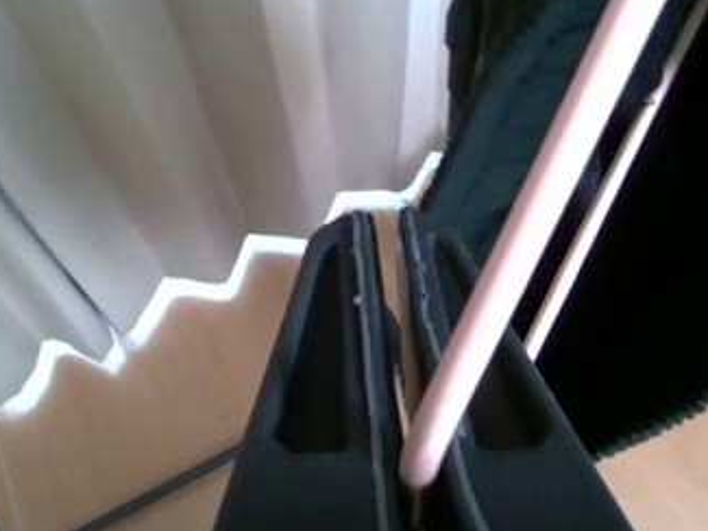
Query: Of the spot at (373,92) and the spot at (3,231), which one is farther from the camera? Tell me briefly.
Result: The spot at (373,92).
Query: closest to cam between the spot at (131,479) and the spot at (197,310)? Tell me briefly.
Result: Going with the spot at (131,479).
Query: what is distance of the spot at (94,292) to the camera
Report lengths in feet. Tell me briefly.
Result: Around 4.0 feet.
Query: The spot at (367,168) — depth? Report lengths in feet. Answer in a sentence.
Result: The depth is 4.5 feet.
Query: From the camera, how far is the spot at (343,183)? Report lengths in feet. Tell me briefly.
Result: About 4.5 feet.
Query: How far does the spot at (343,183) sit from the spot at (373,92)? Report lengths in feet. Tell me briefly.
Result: Just about 0.7 feet.
